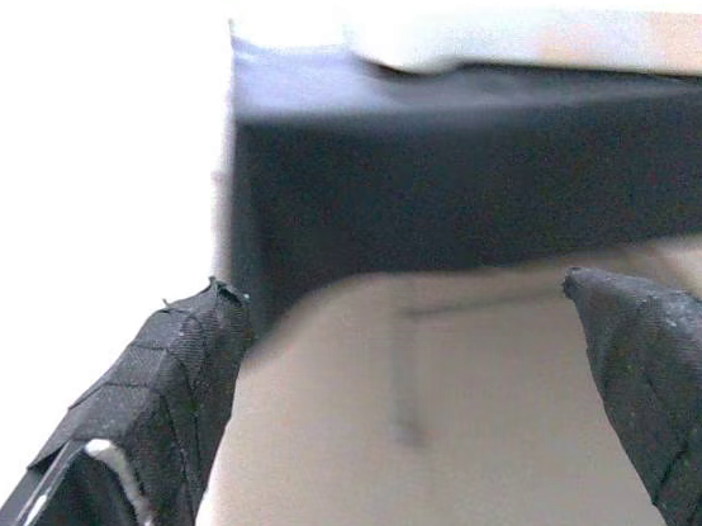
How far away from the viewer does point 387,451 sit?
0.86m

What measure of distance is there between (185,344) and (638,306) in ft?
0.23

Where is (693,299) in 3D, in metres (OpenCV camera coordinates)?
(0.053, 0.006, 0.077)

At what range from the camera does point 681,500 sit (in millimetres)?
69

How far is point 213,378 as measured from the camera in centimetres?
8.6

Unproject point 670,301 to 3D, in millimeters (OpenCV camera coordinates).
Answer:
(50, 6, 77)

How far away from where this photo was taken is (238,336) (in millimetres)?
98

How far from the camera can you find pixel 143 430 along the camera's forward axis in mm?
66

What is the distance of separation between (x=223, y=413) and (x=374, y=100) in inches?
9.24

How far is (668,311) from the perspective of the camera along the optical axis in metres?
0.07

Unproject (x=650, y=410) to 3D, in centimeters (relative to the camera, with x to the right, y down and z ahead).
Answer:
(4.5, 2.2, 7.6)

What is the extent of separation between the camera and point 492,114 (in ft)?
0.98

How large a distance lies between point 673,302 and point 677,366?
0.01m

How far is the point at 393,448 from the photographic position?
86.8 centimetres

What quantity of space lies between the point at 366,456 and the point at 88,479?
0.85m

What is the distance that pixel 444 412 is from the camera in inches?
35.69

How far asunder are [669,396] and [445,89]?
266mm

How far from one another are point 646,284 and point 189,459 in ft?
0.26
